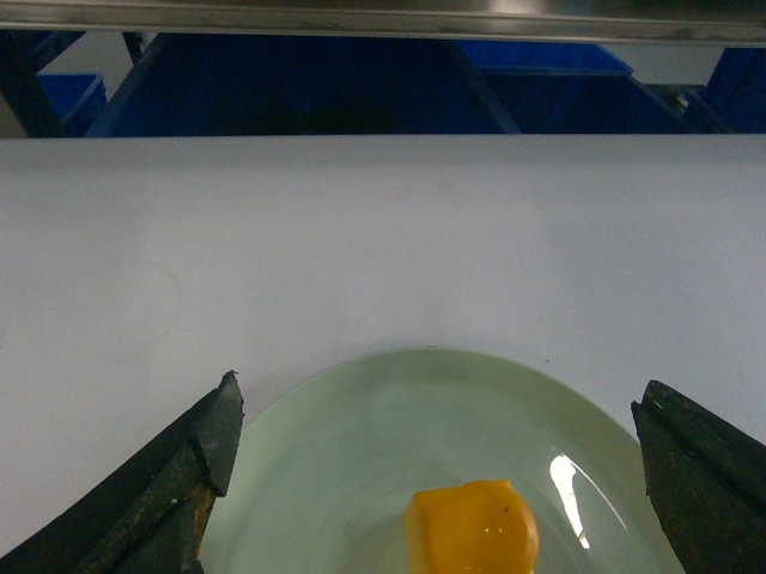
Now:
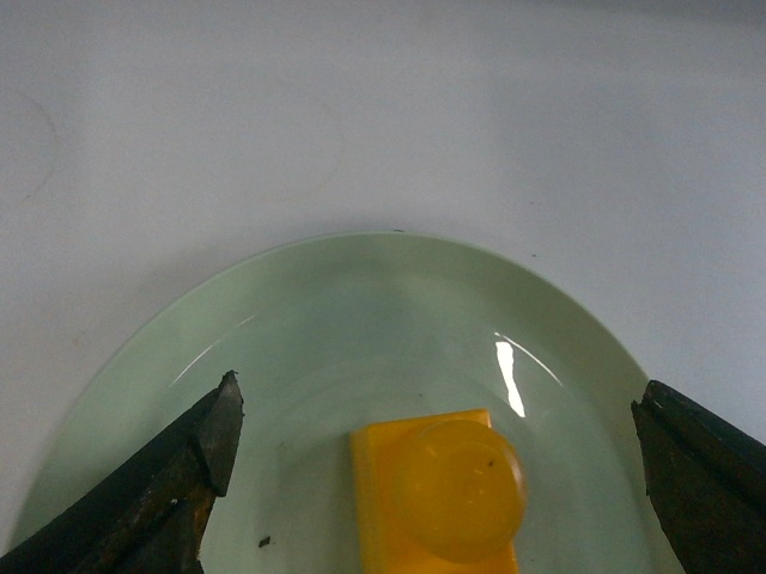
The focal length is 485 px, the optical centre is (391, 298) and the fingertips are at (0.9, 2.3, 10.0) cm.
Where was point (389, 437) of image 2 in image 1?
[431, 501]
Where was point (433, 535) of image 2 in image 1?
[464, 563]
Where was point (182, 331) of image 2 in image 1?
[268, 435]
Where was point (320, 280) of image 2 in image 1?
[371, 390]
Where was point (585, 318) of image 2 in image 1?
[593, 410]
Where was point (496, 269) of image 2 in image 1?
[511, 373]
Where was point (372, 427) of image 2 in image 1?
[418, 494]
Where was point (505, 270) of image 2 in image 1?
[519, 373]
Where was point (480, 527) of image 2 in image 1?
[501, 558]
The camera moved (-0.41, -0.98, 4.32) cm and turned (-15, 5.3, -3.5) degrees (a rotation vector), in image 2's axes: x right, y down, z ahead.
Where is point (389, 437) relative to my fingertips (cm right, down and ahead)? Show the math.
Same point in image 1: (431, 501)
Lens distortion: small
With the camera's turn undone = (431, 501) rotated by (15, -5.3, 3.5) degrees = (377, 364)
Parallax in y = 364 - 437 = -73 px
Pixels from centre = 364 - 298 = 66 px
Depth = (focal length * move down - pixels from centre * move ahead) / parallax = (485 * (-0.98) - 66 * 4.32) / (-73) = (-475.3 - 285.12) / (-73) = -760.42 / (-73) = 10.4 cm
Right of the camera = (x - centre x) * depth / focal length = (389 - 391) * 10.4 / 485 = 0.0 cm
Down from the camera = (y - centre y) * depth / focal length = (437 - 298) * 10.4 / 485 = 3.0 cm
Offset = (right, down, depth) - fingertips = (0.0, 3.0, 10.4) - (0.9, 2.3, 10.0) = (-0.9, 0.7, 0.4) cm
Between the fingers? yes
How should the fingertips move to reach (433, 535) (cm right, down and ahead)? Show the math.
Same point in image 1: (464, 563)
Lens distortion: small
With the camera's turn undone = (464, 563) rotated by (15, -5.3, 3.5) degrees = (403, 417)
Parallax in y = 417 - 535 = -118 px
Pixels from centre = 417 - 298 = 119 px
Depth = (focal length * move down - pixels from centre * move ahead) / parallax = (485 * (-0.98) - 119 * 4.32) / (-118) = (-475.3 - 514.08) / (-118) = -989.38 / (-118) = 8.4 cm
Right of the camera = (x - centre x) * depth / focal length = (433 - 391) * 8.4 / 485 = 0.7 cm
Down from the camera = (y - centre y) * depth / focal length = (535 - 298) * 8.4 / 485 = 4.1 cm
Offset = (right, down, depth) - fingertips = (0.7, 4.1, 8.4) - (0.9, 2.3, 10.0) = (-0.2, 1.8, -1.6) cm
Between the fingers? yes
